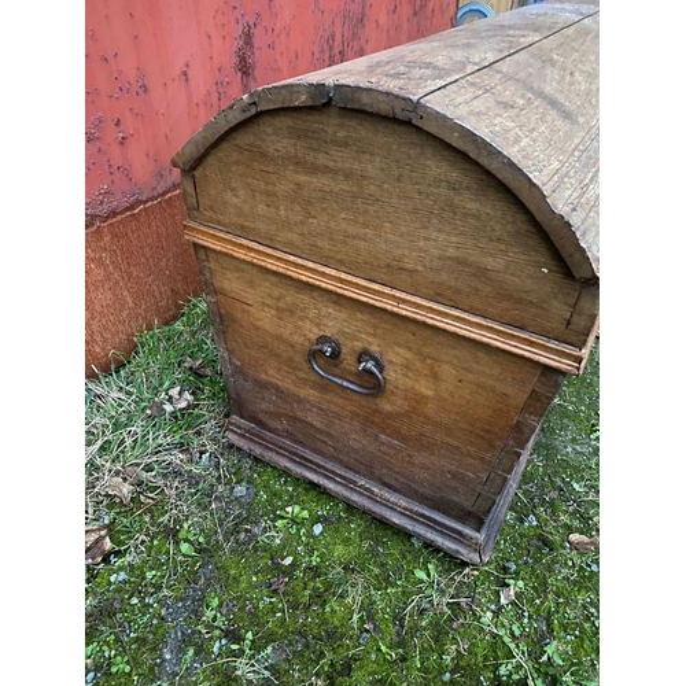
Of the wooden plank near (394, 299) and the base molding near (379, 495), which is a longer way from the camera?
the base molding
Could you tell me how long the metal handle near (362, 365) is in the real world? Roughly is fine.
0.12m
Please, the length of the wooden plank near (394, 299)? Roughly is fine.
0.54m
